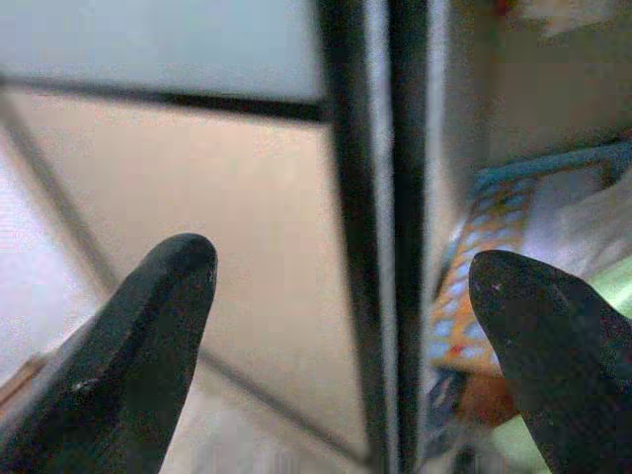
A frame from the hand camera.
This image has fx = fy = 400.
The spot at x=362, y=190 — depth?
Somewhere near 32.2cm.
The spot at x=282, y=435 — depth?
Somewhere near 82.9cm.
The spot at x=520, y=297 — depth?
Somewhere near 8.2cm.
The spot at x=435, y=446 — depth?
Somewhere near 66.3cm.
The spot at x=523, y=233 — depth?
Somewhere near 60.6cm.
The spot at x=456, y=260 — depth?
Somewhere near 64.1cm.
